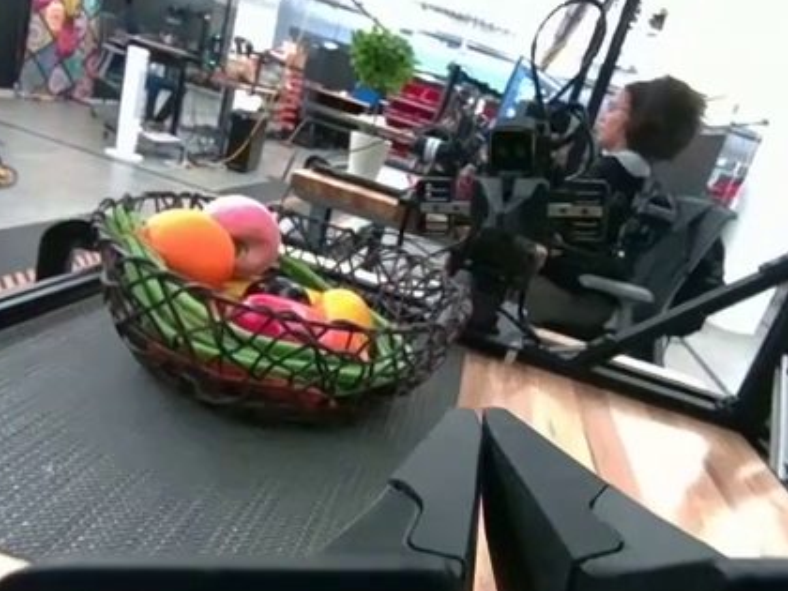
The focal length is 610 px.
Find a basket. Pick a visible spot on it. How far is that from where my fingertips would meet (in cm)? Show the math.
Where the fingertips would meet: pixel (490, 437), depth ≈ 11.0 cm
Basket: pixel (276, 376), depth ≈ 44.1 cm
Ahead = object depth - fingertip depth = 44.1 - 11.0 = 33.1 cm
Right of the fingertips ≈ -12.4 cm
Down from the fingertips ≈ 1.4 cm
Distance = sqrt(ahead^2 + right^2 + down^2) = sqrt(33.1^2 + (-12.4)^2 + 1.4^2) = 35.4 cm
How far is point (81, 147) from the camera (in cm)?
493.7
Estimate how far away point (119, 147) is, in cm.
504.3
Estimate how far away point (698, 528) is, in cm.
50.7
